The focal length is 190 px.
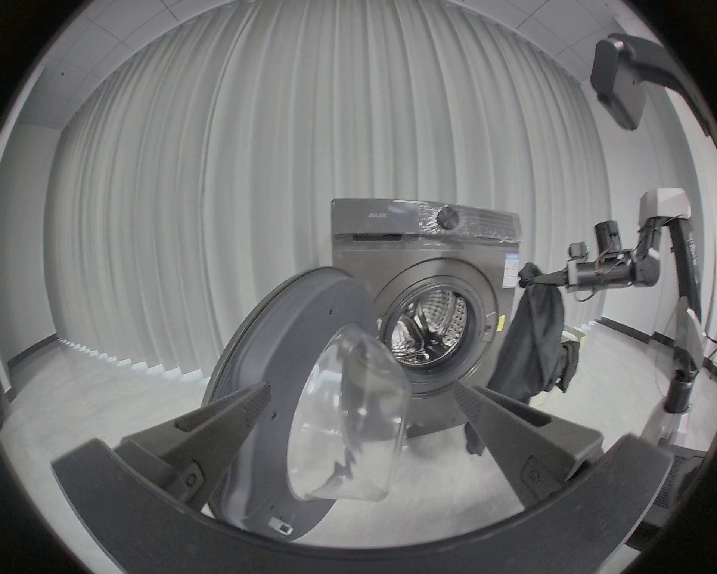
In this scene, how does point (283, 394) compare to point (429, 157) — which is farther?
point (429, 157)

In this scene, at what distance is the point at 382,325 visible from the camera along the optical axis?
0.543 metres

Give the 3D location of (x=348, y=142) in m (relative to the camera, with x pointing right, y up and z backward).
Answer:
(-0.043, 0.722, -0.837)

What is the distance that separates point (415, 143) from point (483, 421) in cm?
114.2

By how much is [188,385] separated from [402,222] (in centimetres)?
135.8

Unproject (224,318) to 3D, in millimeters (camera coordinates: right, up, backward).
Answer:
(-679, -162, -871)

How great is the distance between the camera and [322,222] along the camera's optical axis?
0.902 metres

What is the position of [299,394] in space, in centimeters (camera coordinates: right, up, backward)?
(-6.0, -11.3, -18.3)

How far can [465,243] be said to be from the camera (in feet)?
1.643

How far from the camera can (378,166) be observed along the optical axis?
85.6cm

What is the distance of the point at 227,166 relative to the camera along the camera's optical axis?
0.726 m

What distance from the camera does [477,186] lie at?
36.15 inches

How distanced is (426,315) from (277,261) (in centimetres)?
73.0

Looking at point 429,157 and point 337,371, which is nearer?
point 337,371

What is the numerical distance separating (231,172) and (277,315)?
952 mm

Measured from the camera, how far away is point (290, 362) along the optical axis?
0.171m

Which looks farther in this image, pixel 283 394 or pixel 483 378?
pixel 483 378

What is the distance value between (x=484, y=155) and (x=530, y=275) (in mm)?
966

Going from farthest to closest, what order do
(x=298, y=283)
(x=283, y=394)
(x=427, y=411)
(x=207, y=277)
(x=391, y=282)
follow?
1. (x=207, y=277)
2. (x=427, y=411)
3. (x=391, y=282)
4. (x=298, y=283)
5. (x=283, y=394)

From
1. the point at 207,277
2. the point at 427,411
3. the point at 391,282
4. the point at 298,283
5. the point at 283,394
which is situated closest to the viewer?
the point at 283,394

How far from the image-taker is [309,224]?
0.892m

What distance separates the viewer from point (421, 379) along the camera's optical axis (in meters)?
0.592

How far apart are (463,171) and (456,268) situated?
0.715 meters
